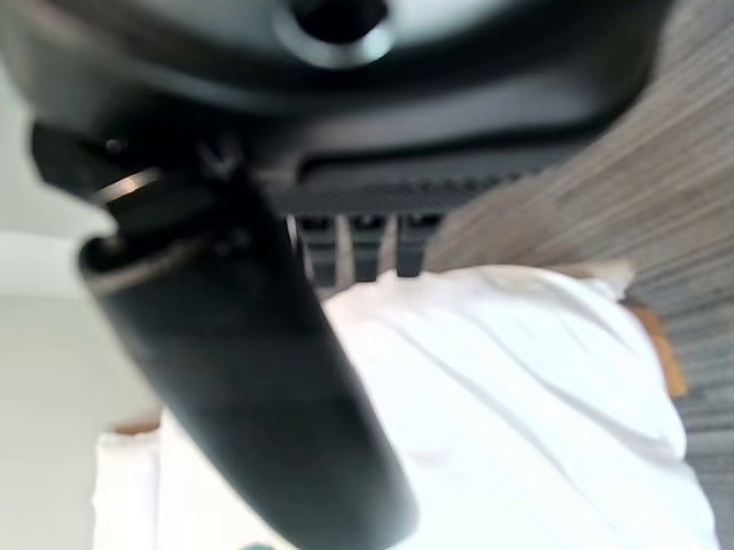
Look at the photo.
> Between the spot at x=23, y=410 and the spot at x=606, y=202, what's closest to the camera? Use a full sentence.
Between the spot at x=23, y=410 and the spot at x=606, y=202, the one more in the foreground is the spot at x=606, y=202.
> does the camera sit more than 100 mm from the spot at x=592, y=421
Yes
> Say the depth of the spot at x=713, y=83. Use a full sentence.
By my estimate, the spot at x=713, y=83 is 625 mm from the camera.
